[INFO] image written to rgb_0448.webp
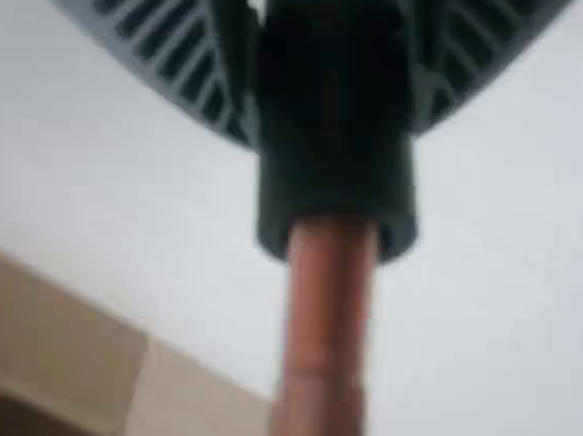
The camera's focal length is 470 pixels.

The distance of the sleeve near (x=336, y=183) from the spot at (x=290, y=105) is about 1.6 cm.
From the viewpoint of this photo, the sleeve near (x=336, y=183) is 7.0 cm away.
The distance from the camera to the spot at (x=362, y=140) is 7.2 cm.
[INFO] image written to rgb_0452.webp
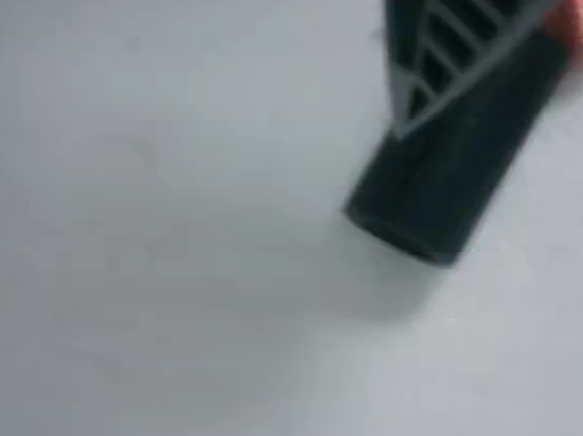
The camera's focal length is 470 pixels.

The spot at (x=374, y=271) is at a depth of 14.9 cm.
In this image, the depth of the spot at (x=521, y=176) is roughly 14.1 cm.
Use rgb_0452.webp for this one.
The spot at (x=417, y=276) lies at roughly 14.8 cm from the camera.
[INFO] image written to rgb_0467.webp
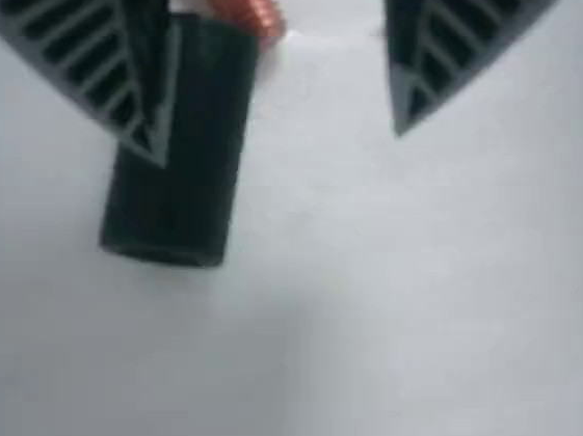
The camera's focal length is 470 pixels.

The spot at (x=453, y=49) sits 7.1 cm from the camera.
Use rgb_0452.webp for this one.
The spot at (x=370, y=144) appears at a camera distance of 14.6 cm.
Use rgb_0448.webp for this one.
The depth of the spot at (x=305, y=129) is 7.3 cm.
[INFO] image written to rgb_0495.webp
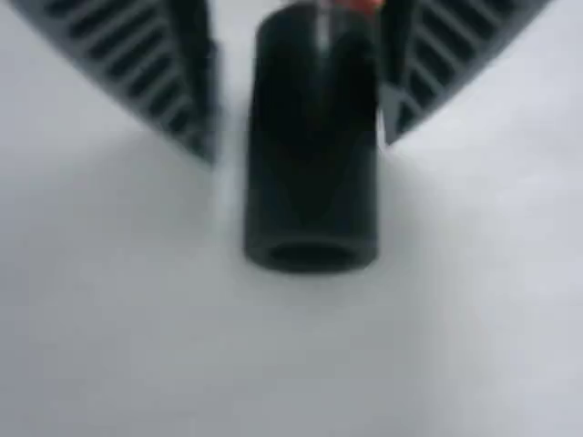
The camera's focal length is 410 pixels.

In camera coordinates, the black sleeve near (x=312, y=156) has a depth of 7.7 cm.
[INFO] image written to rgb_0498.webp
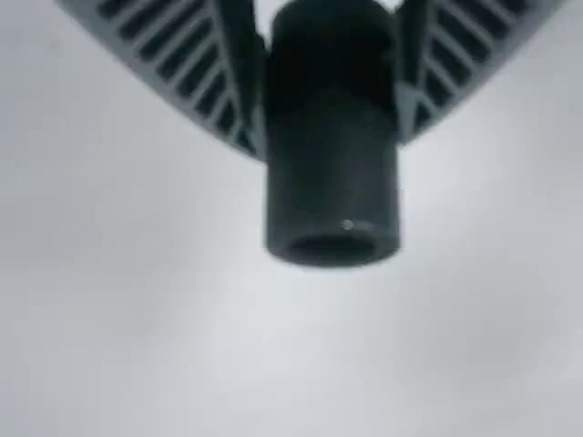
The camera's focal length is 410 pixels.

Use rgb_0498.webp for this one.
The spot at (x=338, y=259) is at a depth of 7.4 cm.
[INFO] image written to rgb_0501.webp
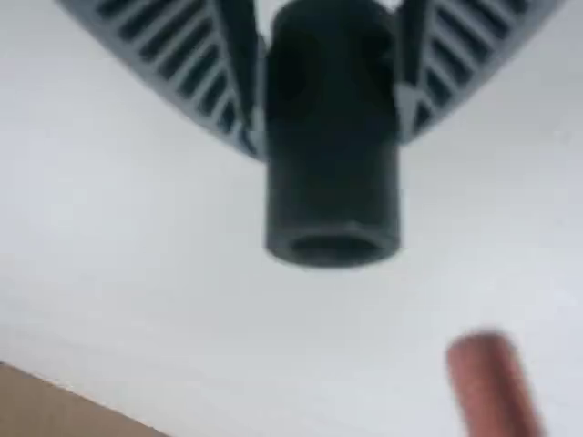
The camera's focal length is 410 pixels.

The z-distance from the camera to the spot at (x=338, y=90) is 10.4 cm.
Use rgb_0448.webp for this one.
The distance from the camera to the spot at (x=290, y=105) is 7.6 cm.
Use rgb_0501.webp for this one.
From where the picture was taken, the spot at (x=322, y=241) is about 12.1 cm away.
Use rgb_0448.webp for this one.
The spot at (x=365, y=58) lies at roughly 7.5 cm from the camera.
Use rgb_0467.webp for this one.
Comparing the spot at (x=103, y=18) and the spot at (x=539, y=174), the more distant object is the spot at (x=539, y=174).
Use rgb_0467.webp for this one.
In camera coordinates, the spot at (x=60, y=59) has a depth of 6.6 cm.
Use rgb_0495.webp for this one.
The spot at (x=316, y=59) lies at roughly 7.9 cm from the camera.
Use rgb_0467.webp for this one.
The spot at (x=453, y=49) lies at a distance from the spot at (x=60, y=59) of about 5.7 cm.
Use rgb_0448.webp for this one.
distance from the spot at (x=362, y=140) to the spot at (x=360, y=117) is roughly 0.4 cm
